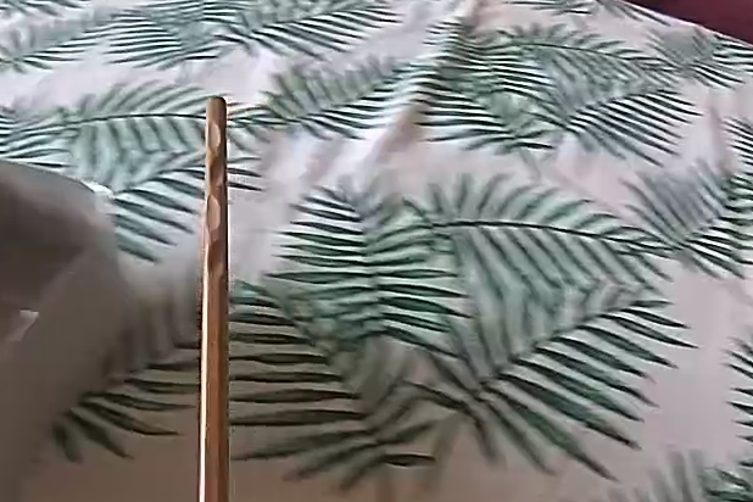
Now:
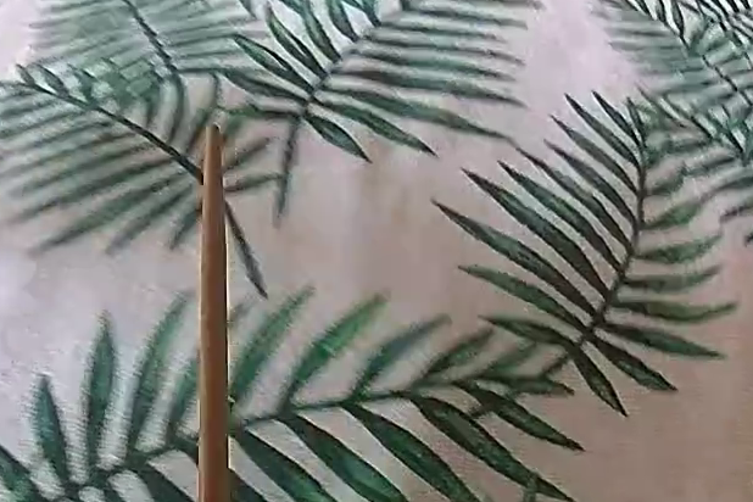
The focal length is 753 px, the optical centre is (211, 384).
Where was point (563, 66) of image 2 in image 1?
out of view
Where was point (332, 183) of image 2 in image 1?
out of view
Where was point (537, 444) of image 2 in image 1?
out of view
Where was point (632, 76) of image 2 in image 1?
out of view
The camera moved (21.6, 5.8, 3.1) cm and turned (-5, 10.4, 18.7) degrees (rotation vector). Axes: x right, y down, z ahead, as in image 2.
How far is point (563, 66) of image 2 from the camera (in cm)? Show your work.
In image 1: out of view, so can't triangulate
Depth by eye ≈ 21.0 cm
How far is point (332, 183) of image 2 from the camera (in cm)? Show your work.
In image 1: out of view, so can't triangulate
Depth by eye ≈ 19.1 cm
